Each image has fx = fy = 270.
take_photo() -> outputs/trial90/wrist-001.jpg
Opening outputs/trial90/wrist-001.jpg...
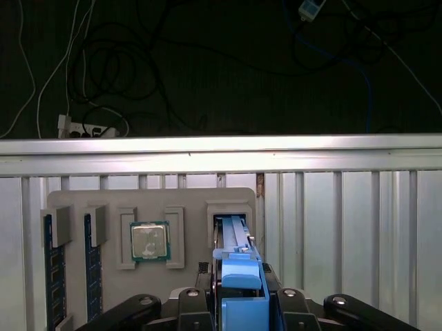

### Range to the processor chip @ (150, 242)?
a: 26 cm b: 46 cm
a: 26 cm

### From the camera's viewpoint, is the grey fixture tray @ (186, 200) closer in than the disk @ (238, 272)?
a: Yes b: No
b: No

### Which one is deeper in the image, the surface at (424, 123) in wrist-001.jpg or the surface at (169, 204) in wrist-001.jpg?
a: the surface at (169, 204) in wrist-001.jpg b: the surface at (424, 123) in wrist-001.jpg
b: the surface at (424, 123) in wrist-001.jpg

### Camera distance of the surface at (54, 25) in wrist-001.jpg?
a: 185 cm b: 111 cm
b: 111 cm

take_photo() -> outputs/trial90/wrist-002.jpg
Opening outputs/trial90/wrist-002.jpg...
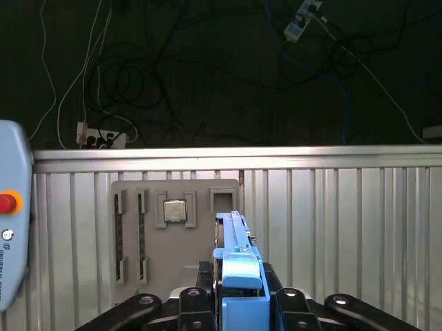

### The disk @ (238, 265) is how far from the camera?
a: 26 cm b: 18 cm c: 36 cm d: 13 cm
d: 13 cm

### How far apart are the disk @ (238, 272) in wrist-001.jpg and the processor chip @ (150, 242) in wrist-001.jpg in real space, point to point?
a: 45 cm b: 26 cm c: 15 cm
c: 15 cm

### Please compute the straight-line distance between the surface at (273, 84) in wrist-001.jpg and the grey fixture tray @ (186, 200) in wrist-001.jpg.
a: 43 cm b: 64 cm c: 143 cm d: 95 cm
d: 95 cm

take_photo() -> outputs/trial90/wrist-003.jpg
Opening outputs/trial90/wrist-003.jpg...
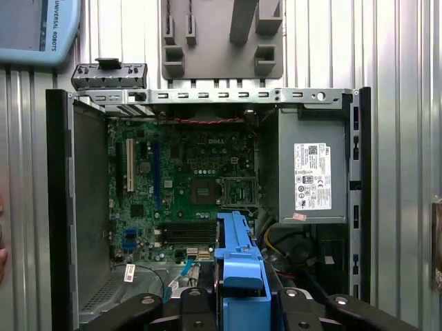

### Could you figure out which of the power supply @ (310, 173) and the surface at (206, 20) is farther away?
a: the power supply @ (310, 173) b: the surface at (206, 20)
b: the surface at (206, 20)

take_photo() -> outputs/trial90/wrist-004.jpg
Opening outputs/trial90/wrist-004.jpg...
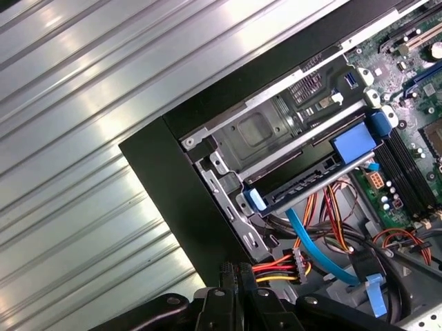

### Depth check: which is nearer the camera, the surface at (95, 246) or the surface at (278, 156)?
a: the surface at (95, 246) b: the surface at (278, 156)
b: the surface at (278, 156)

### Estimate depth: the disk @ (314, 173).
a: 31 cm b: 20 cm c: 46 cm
b: 20 cm

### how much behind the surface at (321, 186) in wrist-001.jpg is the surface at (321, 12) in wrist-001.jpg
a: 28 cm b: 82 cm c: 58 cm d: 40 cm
b: 82 cm

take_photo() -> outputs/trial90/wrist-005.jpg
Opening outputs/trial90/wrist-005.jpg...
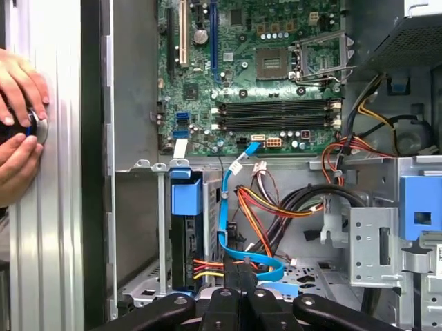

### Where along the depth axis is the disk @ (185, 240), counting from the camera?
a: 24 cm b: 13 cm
a: 24 cm

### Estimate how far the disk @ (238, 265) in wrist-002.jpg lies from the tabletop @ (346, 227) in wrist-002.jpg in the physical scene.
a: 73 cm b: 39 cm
b: 39 cm

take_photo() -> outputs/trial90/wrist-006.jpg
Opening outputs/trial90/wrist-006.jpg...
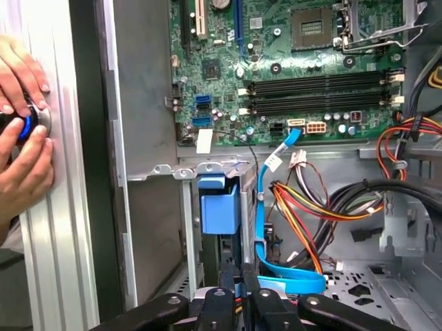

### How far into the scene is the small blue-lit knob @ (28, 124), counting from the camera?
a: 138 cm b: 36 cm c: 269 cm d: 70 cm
b: 36 cm

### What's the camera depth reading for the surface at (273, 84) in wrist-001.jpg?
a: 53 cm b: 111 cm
b: 111 cm

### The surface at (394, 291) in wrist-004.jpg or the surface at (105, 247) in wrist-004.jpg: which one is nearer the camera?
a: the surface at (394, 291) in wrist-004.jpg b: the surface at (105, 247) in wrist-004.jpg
a: the surface at (394, 291) in wrist-004.jpg

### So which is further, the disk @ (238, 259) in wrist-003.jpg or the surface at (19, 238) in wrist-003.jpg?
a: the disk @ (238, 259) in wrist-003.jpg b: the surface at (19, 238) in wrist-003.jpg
b: the surface at (19, 238) in wrist-003.jpg

